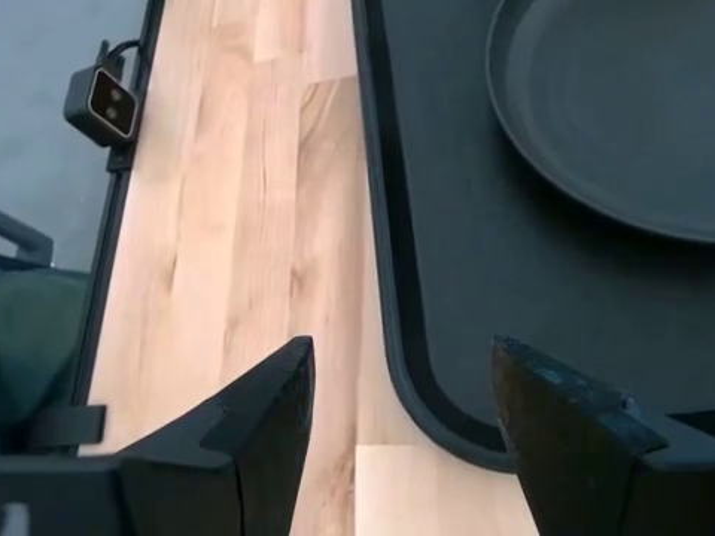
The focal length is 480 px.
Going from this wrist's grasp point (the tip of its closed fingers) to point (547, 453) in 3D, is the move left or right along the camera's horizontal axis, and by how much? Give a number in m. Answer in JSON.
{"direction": "right", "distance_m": 0.020}

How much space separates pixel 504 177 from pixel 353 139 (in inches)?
4.46

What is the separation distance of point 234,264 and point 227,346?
0.193 feet

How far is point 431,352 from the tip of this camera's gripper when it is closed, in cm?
17.7

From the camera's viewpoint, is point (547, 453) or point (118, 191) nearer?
point (547, 453)

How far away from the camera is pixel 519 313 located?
27.5 centimetres

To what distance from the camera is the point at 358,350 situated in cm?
29.6

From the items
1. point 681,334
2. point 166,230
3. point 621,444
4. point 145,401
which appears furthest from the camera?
point 166,230

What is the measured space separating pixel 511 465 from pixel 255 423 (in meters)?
0.211

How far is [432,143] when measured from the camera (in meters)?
0.331

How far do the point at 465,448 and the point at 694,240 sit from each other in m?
0.154

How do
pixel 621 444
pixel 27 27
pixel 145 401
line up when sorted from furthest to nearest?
pixel 27 27 > pixel 145 401 > pixel 621 444

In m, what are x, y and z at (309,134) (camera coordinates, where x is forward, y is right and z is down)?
(0.367, -0.037, -0.101)

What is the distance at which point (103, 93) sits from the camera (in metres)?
0.381

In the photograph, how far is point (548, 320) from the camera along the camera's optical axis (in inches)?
10.60

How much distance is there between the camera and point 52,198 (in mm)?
1687

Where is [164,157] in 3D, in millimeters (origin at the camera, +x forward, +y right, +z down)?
(399, -159, -91)

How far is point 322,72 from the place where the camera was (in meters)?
0.386

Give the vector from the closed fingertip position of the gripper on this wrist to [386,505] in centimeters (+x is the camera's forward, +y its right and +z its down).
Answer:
(15.1, 0.4, 10.9)

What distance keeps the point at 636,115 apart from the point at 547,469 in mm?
286

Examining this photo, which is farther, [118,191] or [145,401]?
[118,191]

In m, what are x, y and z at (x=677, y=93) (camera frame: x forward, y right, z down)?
(0.293, 0.197, -0.108)

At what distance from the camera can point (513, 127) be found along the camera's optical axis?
0.296 metres

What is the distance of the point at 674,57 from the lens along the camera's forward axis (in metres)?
0.302

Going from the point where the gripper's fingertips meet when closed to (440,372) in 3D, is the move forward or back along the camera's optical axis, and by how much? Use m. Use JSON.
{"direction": "forward", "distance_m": 0.166}

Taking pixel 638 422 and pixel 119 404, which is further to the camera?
pixel 119 404

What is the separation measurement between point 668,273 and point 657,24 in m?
0.170
